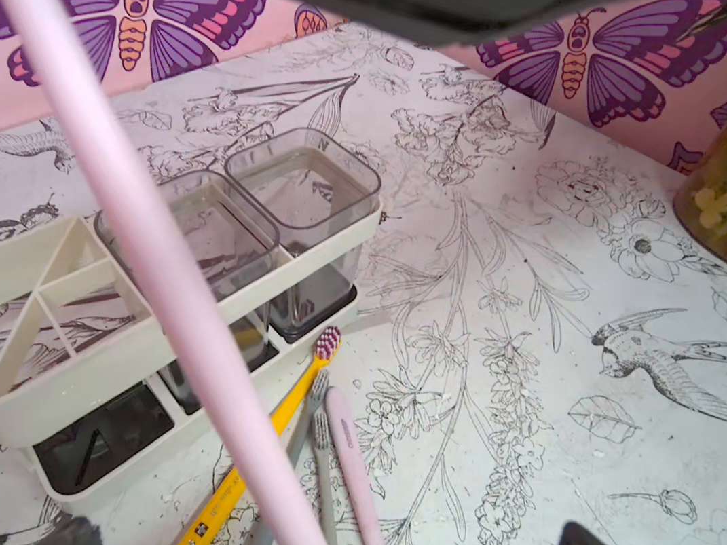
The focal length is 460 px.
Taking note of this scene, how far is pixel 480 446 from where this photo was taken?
301 mm

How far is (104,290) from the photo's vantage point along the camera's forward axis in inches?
8.55

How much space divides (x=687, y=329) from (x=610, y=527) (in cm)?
20.0

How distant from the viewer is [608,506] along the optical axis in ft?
0.95

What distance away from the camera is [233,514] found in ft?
0.81

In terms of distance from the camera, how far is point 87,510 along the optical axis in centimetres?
23.3

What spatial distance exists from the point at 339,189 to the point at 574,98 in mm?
496

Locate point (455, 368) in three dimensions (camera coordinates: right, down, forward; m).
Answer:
(0.065, 0.066, 0.338)

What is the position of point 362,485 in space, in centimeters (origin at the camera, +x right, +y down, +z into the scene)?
(-0.2, 11.7, 26.4)

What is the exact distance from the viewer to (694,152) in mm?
598

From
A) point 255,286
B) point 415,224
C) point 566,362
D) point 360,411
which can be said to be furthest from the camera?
point 415,224

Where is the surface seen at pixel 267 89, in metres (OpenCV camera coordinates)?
(-0.120, -0.209, 0.560)

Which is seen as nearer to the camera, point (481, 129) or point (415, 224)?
point (415, 224)

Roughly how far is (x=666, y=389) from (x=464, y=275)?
16.7 centimetres

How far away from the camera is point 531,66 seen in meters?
0.67

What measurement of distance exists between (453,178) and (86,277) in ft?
1.26

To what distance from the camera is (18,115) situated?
463 millimetres

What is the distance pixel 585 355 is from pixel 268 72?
47.8cm

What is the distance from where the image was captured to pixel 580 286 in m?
0.42

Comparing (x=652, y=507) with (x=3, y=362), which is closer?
(x=3, y=362)

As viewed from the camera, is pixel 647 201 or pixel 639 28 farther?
pixel 639 28

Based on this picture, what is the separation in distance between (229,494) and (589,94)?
0.64 m

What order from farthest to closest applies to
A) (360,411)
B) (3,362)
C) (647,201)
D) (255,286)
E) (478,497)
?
(647,201) → (360,411) → (478,497) → (255,286) → (3,362)
